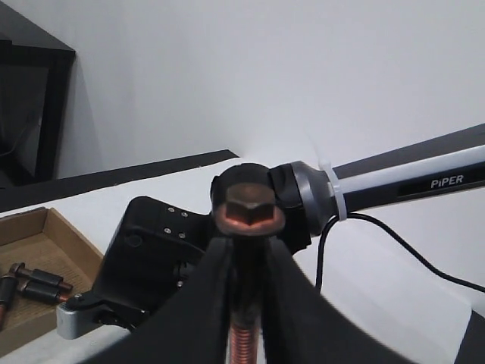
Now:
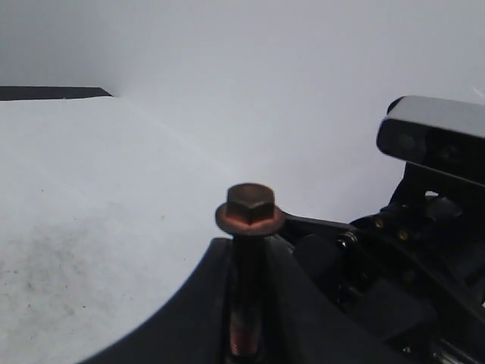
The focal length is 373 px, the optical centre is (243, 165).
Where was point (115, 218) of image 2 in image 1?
hidden
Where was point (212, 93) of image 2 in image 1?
[327, 151]
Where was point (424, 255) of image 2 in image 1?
out of view
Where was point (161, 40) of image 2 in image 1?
[277, 105]
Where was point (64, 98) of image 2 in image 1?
[198, 166]
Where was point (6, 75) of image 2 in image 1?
[154, 141]
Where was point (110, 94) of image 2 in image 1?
[236, 155]
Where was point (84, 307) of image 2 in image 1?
out of view
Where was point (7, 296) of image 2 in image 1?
out of view
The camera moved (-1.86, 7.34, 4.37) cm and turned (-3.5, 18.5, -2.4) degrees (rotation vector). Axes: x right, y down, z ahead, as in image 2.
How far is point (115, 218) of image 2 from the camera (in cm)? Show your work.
Same point in image 1: hidden, so can't triangulate
Depth ~ 49.7 cm
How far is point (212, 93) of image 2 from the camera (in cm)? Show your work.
Same point in image 1: (327, 151)
Lens distortion: small
Without the rotation = (327, 151) rotated by (3.5, -18.5, 2.4) degrees = (206, 129)
Shift in y = 129 - 93 = 36 px
Pixels from centre = 129 - 165 = -36 px
Depth = (focal length * move down - pixels from centre * move ahead) / shift = (373 * 7.34 - (-36) * 4.37) / 36 = (2737.82 - (-157.32)) / 36 = 2895.14 / 36 = 80.4 cm
